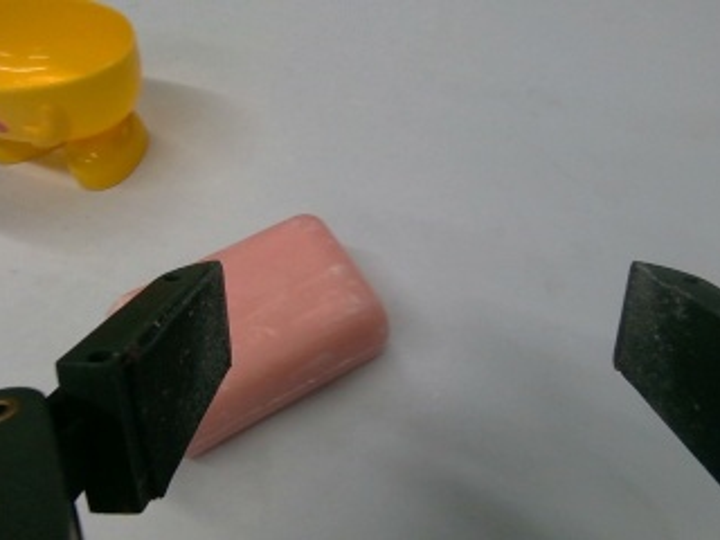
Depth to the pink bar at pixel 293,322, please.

14.2 centimeters

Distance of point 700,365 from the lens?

7.4 centimeters

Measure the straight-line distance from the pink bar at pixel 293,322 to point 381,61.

18.5 centimeters

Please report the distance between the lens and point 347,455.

14.6 centimeters

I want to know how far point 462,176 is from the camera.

21.0 centimeters

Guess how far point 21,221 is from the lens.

22.4 centimeters

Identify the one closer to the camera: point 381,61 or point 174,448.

Point 174,448

